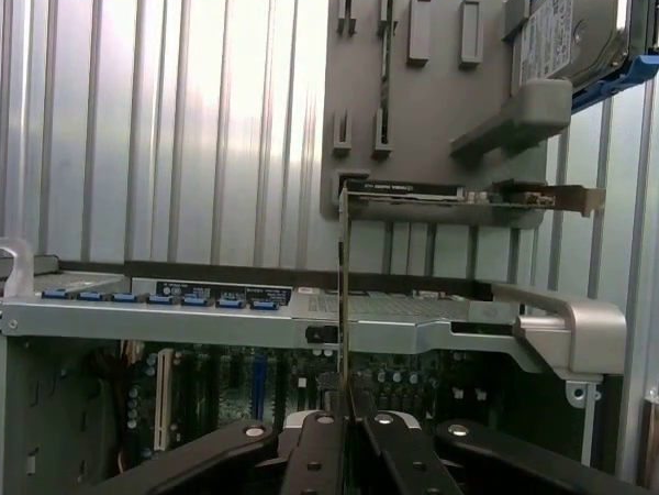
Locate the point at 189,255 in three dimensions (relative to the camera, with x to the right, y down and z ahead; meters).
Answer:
(-0.126, 0.007, 0.388)

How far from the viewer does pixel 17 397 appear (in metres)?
0.242

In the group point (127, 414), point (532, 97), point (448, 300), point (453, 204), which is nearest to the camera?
point (532, 97)

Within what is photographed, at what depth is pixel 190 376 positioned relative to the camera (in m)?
0.379

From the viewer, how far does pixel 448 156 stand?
1.282 ft

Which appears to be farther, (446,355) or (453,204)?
(446,355)

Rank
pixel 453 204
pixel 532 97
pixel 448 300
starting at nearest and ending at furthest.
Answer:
pixel 532 97, pixel 453 204, pixel 448 300

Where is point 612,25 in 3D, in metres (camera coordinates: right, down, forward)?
(0.169, -0.132, 0.260)

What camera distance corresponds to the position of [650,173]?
0.407 metres

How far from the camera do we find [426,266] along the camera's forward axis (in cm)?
39.9

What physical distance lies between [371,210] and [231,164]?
0.438 ft

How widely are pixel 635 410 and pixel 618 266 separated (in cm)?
14.2

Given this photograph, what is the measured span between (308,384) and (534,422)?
18.3cm

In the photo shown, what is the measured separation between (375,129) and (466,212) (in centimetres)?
11.3

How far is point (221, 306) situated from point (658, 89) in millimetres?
442

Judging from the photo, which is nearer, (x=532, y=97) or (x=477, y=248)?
(x=532, y=97)

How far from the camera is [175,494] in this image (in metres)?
0.079

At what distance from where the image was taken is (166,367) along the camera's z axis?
0.370m

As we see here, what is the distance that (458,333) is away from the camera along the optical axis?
9.97 inches

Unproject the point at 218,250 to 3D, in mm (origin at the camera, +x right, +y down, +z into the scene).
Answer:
(-101, 3, 389)

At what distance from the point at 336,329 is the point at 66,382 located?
0.200m

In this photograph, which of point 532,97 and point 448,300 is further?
point 448,300

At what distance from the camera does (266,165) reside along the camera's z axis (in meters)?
0.392
